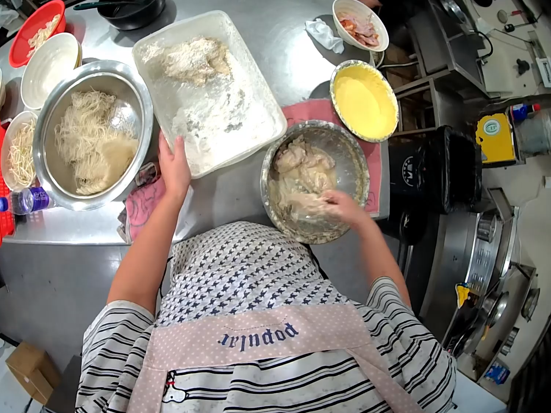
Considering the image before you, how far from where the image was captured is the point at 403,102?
1382mm

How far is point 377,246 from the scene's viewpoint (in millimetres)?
414

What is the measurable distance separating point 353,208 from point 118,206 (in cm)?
56.1

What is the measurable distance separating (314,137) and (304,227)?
0.763ft

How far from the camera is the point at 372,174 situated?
2.177 ft

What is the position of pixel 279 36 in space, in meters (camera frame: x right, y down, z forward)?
(0.024, -0.510, 0.539)

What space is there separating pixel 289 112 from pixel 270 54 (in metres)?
0.19

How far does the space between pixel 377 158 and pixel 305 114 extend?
0.27m

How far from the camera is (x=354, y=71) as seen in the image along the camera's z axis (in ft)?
1.78

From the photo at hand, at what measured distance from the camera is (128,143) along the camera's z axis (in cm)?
42.8

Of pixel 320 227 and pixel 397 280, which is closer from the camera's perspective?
pixel 397 280

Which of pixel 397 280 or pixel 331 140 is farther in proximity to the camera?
pixel 331 140

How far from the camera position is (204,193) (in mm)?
544

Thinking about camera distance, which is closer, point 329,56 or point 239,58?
point 239,58

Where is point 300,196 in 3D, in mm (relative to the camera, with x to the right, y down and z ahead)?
(57, -23, 527)

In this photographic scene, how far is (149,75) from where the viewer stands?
0.45m

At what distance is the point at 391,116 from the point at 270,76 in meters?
0.38

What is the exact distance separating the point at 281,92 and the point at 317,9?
389 millimetres

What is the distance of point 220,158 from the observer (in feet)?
1.70

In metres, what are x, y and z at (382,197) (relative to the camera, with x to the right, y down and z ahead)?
(0.354, -0.026, 0.690)

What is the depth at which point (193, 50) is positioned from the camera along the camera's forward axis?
40.5cm
